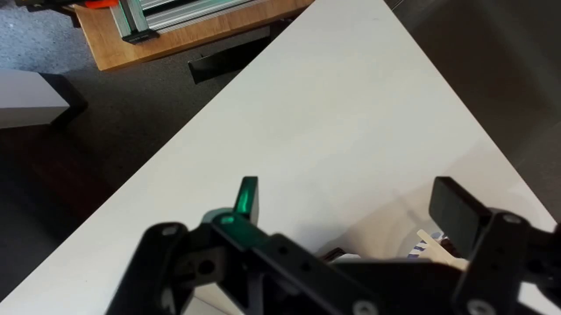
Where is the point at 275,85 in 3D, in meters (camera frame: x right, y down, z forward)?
(-0.010, -0.102, 0.452)

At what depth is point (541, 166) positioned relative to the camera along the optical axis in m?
1.29

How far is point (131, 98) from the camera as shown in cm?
131.2

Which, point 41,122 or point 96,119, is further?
point 96,119

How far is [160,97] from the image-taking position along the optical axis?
131.5 cm

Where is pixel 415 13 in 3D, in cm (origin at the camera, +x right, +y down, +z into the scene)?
(48.9, -53.4, 118.3)

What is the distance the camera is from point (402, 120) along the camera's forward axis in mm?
464

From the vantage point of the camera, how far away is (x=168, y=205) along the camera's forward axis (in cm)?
47.2

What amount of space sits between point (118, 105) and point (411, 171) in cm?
122.4

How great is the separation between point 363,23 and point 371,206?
26.2 cm

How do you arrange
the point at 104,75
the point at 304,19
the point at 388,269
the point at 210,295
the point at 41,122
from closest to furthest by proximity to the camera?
the point at 388,269 < the point at 304,19 < the point at 210,295 < the point at 41,122 < the point at 104,75

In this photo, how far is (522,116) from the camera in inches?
49.32

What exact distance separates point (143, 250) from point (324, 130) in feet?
1.27

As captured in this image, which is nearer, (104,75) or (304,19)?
(304,19)

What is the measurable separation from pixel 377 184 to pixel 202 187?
0.26 m

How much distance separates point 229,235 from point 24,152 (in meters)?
1.19

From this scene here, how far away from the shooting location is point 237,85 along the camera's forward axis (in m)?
0.45

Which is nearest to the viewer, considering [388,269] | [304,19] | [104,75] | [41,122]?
[388,269]

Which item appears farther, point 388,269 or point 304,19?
point 304,19

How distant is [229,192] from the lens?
47.0 centimetres

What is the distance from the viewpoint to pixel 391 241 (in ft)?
1.62

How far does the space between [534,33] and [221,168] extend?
135.9 cm

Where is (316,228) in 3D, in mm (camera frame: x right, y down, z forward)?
(50, 105, 485)
